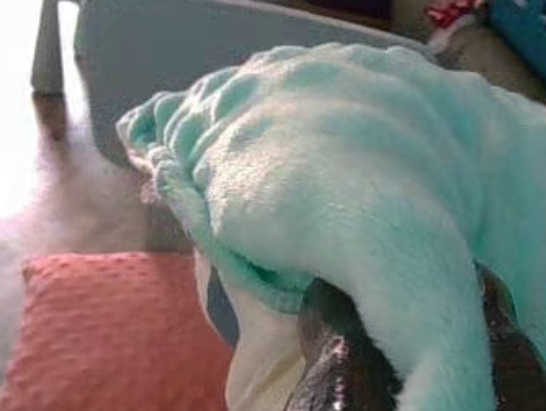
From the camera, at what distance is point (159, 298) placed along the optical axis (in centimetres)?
72.2

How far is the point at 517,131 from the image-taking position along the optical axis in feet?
0.43

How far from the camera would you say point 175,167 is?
143 millimetres

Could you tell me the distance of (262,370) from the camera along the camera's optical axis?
4.77 inches

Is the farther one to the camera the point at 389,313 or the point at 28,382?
the point at 28,382

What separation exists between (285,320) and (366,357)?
0.146ft

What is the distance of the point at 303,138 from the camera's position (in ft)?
0.32

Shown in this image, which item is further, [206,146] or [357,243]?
[206,146]

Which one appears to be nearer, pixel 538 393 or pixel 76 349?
pixel 538 393

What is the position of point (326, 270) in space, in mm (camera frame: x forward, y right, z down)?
(75, 6, 8)

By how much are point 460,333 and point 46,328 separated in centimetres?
69.5

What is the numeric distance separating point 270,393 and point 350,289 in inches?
2.27

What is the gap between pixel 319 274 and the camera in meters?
0.08

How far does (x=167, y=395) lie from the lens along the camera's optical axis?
0.64 m

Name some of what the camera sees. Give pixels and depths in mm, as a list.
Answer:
- pink cushion (116,352): 667 mm

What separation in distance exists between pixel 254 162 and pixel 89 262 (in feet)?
2.33

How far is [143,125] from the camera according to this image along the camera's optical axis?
17.5 centimetres

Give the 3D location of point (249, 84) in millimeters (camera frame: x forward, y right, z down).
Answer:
(139, -4, -24)
